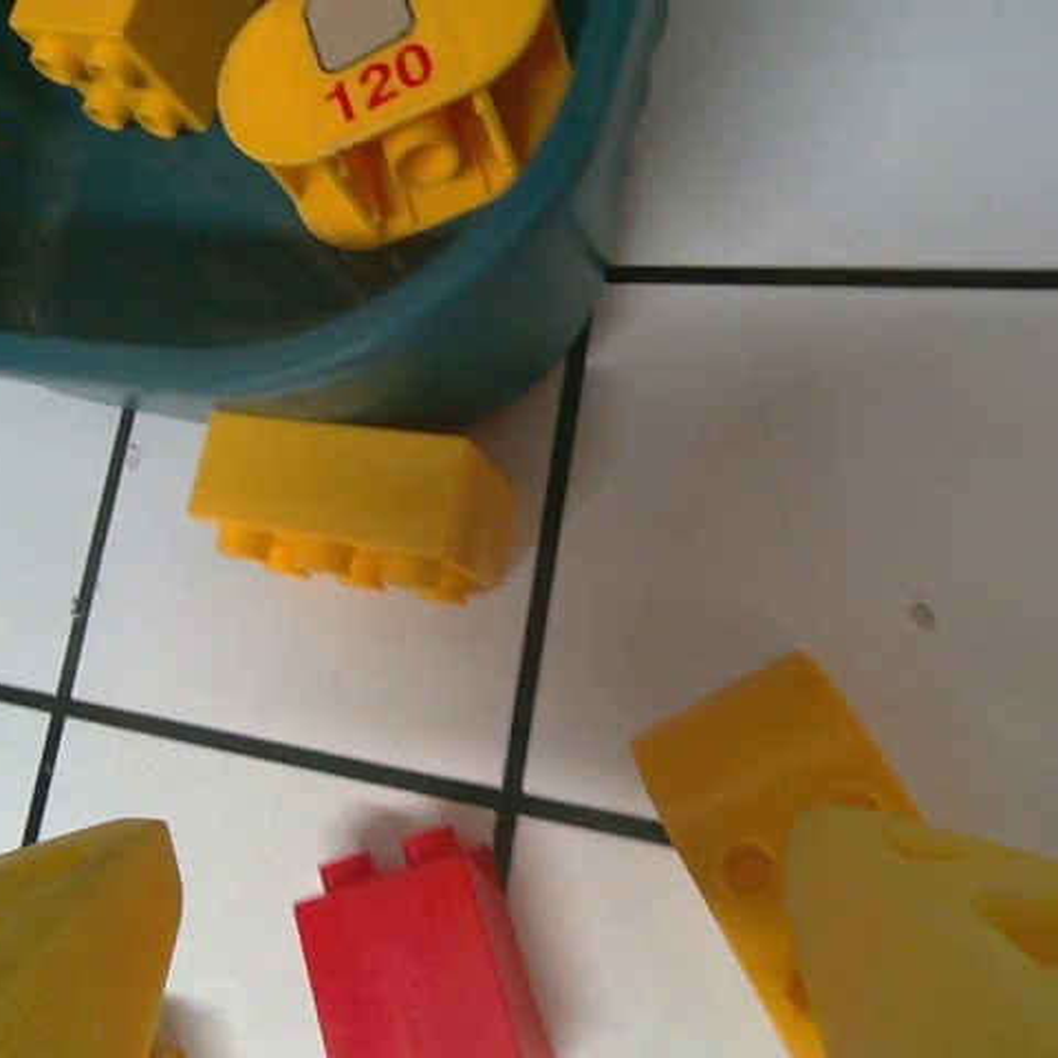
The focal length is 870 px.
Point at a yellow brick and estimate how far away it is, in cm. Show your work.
Location: (353, 512)
Edges: (195, 476), (512, 529)
Apparent span = √((512 - 195)² + (529 - 476)²) = 321 px
Physical span ≈ 5.6 cm
Distance from the camera = focal length × physical span / apparent span = 870 × 5.6 / 321 = 15.2 cm
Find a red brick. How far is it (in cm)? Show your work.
Location: (415, 959)
Edges: (313, 996), (516, 935)
Apparent span = √((516 - 313)² + (996 - 935)²) = 212 px
Physical span ≈ 3.5 cm
Distance from the camera = focal length × physical span / apparent span = 870 × 3.5 / 212 = 14.4 cm
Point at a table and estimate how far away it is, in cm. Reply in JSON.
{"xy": [900, 441], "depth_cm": 14.5}
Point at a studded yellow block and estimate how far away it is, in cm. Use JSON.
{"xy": [117, 40], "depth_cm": 17.4}
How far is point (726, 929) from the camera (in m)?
0.121
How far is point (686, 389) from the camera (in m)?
0.158
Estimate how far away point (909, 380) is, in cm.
14.7
